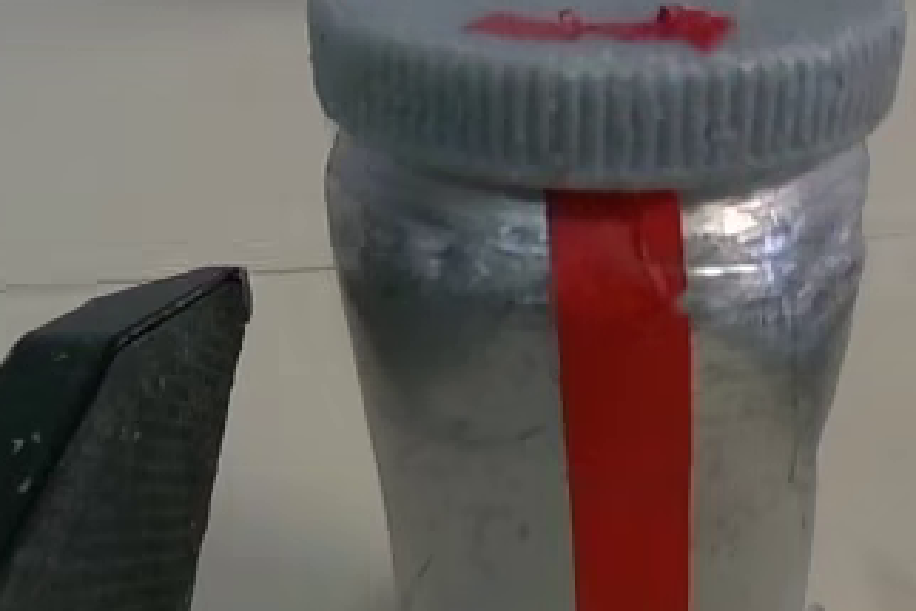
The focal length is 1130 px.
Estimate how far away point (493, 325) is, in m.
0.079
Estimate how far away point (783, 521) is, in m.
0.096
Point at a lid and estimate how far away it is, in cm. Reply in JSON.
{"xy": [536, 41], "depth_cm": 7.5}
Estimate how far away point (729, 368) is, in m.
0.082
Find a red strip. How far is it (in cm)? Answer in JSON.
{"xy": [618, 245], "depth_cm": 7.6}
